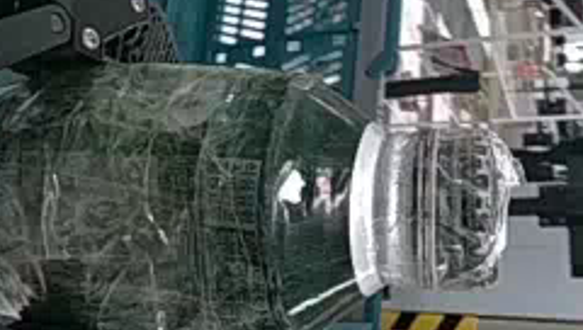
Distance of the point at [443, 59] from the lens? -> About 206.1 centimetres.
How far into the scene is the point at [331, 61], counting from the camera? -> About 55.5 centimetres.
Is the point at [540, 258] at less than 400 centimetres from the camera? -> Yes.
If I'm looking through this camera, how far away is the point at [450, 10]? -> About 477.0 centimetres.
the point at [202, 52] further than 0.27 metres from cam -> Yes.
